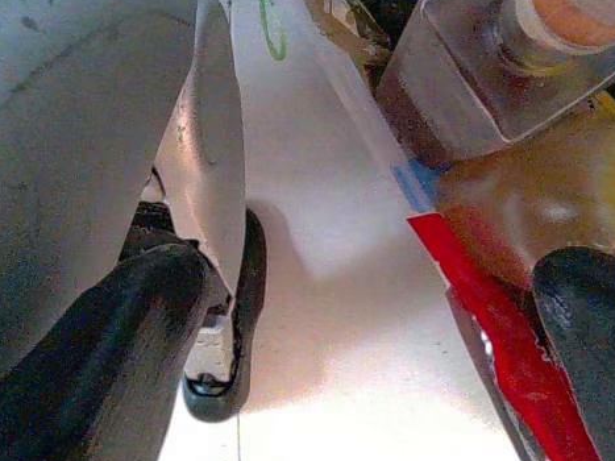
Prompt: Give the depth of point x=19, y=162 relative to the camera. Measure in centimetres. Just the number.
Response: 9.0

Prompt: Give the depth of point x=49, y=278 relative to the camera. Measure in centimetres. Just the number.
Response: 9.7

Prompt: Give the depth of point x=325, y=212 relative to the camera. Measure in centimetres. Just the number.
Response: 52.7

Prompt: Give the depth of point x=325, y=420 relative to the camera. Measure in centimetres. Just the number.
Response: 52.8

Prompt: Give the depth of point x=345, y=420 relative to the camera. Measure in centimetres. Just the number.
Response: 52.8

